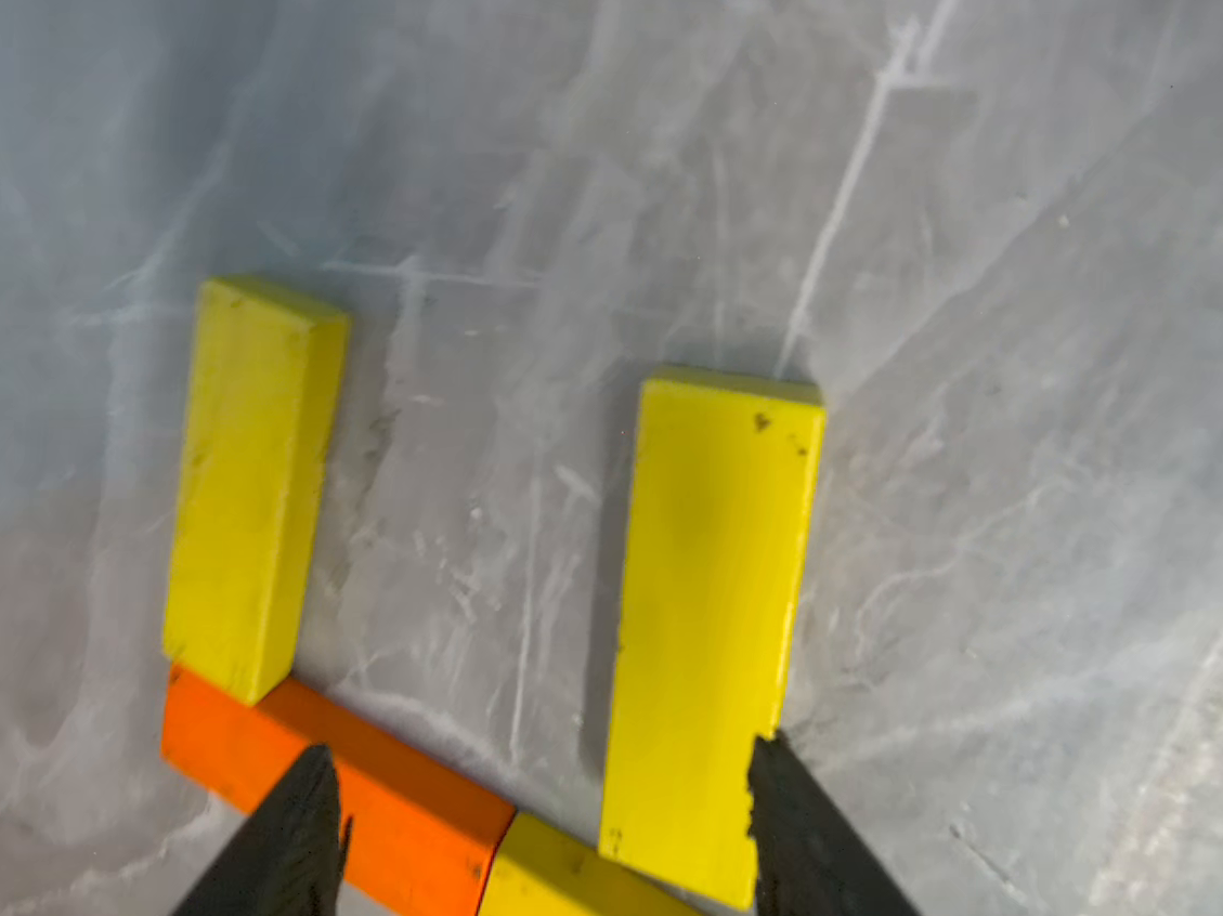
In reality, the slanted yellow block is 29 mm wide.
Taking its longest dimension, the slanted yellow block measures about 92 mm.
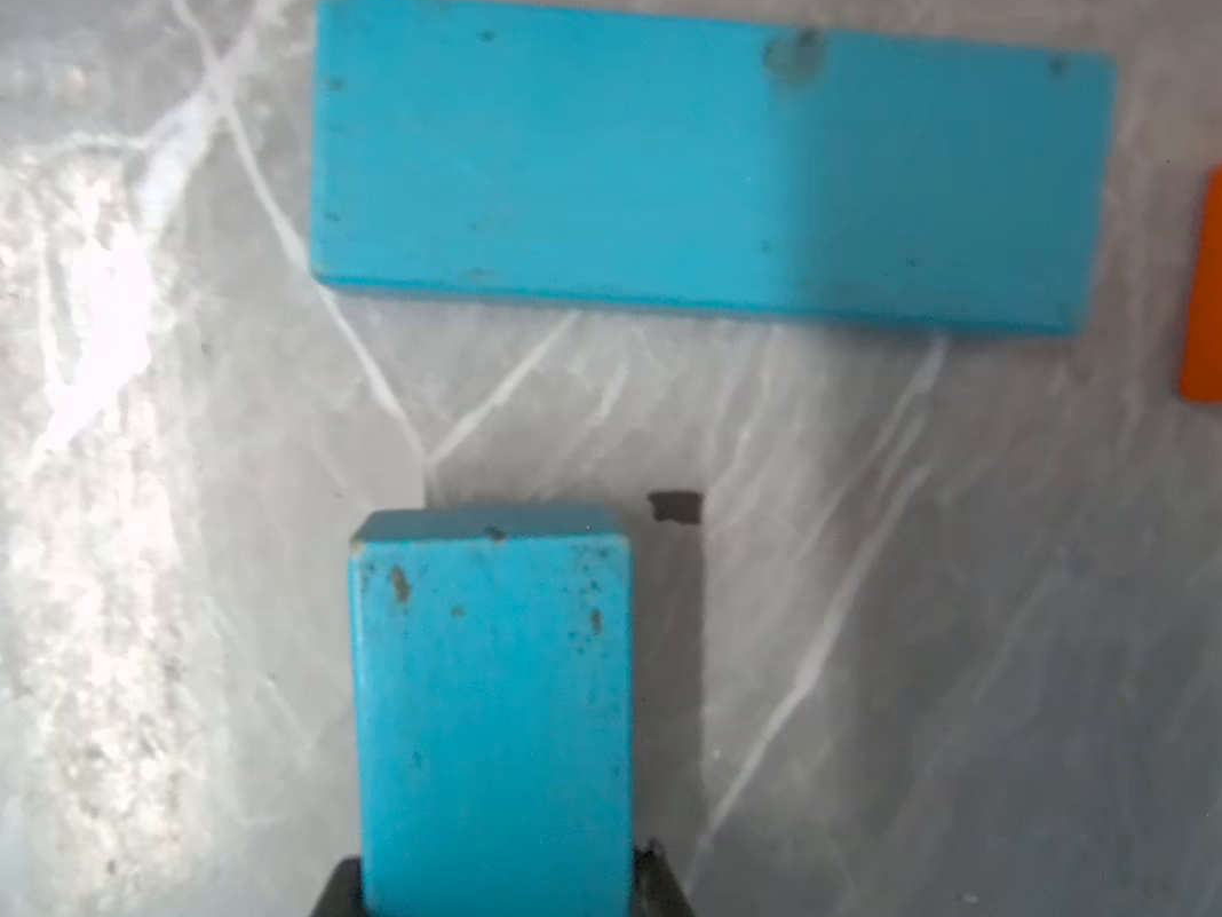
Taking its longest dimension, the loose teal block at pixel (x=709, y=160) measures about 88 mm.
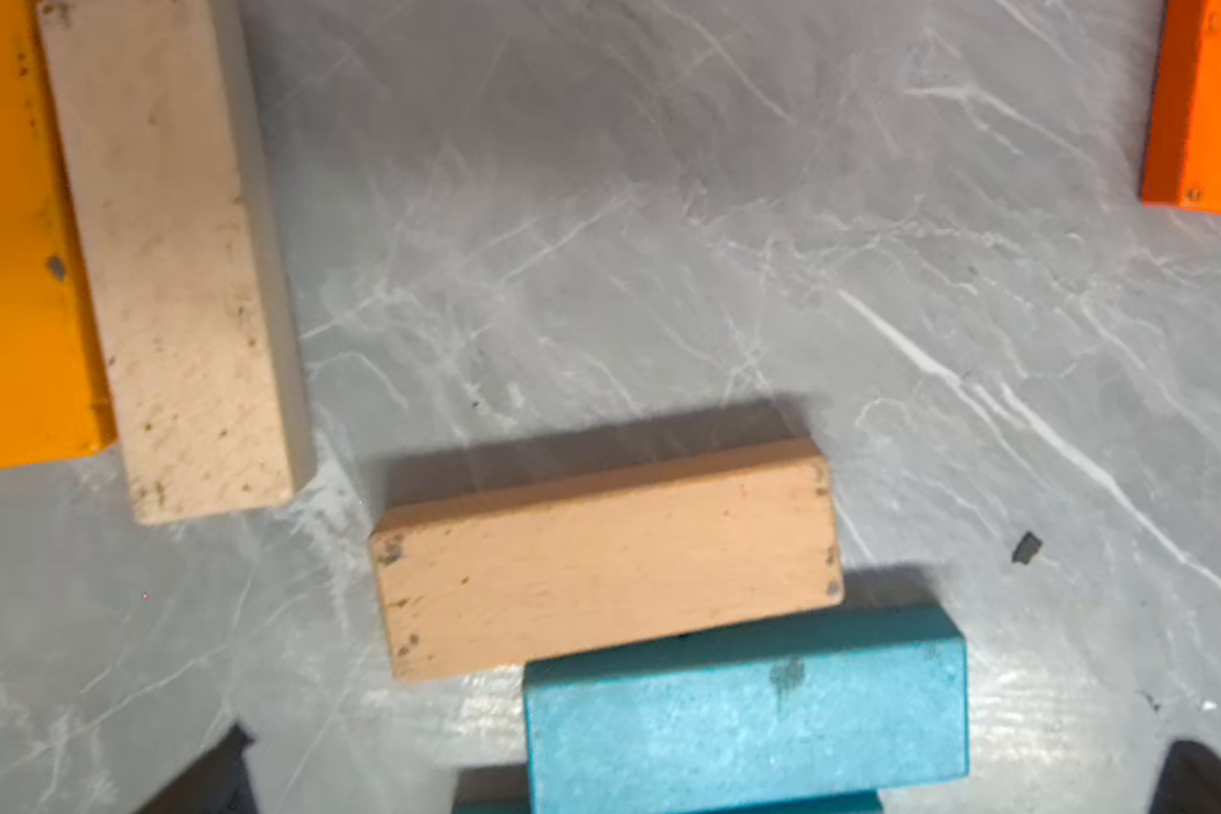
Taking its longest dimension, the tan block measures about 88 mm.
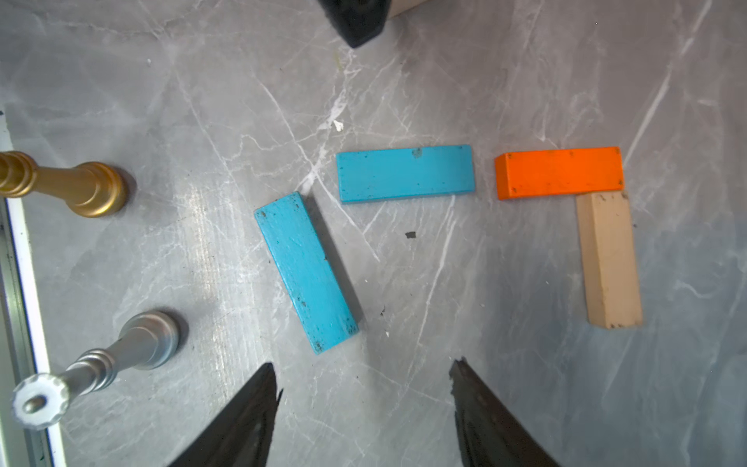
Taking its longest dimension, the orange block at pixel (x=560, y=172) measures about 92 mm.
